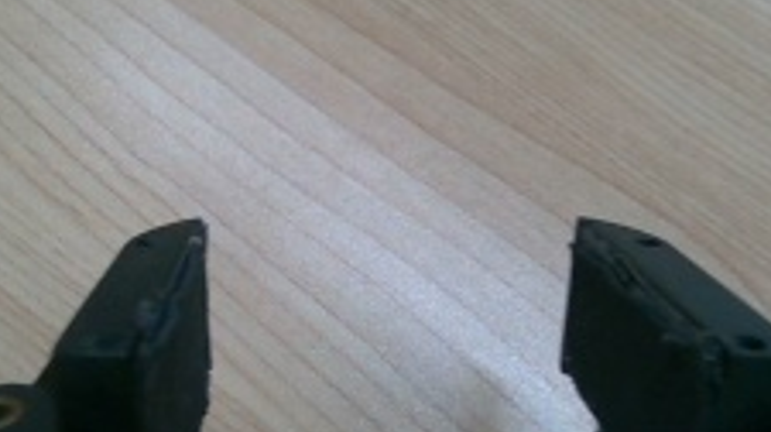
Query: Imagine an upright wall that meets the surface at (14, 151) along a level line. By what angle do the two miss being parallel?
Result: 90°.
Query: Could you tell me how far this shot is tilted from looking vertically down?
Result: 22°.
